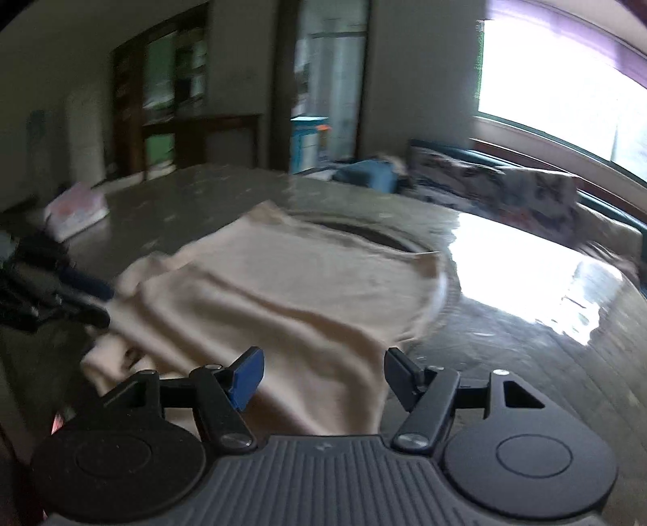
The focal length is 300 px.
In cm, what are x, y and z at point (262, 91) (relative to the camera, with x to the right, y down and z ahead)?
(-53.6, -167.3, 223.2)

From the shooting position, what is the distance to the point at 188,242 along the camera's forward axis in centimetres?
37.8

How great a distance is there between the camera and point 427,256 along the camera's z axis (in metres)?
0.364

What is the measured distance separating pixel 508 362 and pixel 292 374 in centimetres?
19.3

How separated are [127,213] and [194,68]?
331.2cm

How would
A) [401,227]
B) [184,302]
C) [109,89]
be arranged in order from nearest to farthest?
[184,302], [401,227], [109,89]

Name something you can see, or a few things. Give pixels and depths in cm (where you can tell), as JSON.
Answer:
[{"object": "round glass turntable", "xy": [380, 239]}, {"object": "white box", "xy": [77, 211], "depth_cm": 38.3}]

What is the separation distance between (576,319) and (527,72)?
278.1 cm

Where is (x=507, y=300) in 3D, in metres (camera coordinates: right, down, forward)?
(0.223, 0.022, 0.316)

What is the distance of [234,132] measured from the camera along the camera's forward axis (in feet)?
8.050

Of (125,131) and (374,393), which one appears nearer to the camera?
(374,393)

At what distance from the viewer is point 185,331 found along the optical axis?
212 mm

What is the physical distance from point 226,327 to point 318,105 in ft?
15.156

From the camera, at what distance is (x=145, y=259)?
28.4 cm

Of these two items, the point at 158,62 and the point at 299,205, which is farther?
the point at 158,62

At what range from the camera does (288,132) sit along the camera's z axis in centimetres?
249.6

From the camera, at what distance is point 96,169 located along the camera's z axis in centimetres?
313.0

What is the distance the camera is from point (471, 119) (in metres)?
1.651
